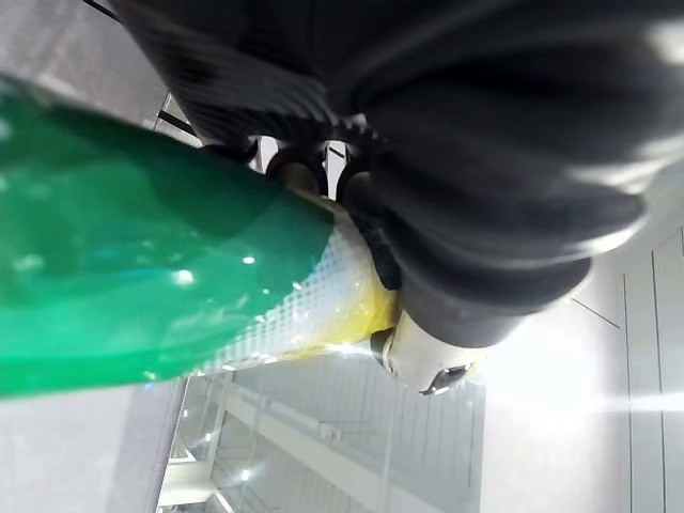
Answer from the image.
What distance is the spot at pixel <400, 368> from the camera at?
Options: 17.7cm | 28.4cm | 11.1cm
11.1cm
In the actual world, the spot at pixel <392, 279> is how far from the spot at pixel <262, 282>?
Options: 8.9cm | 4.1cm
4.1cm
Estimate depth: the spot at pixel <392, 279>.
Options: 4.8cm | 1.4cm | 2.6cm | 9.1cm
9.1cm
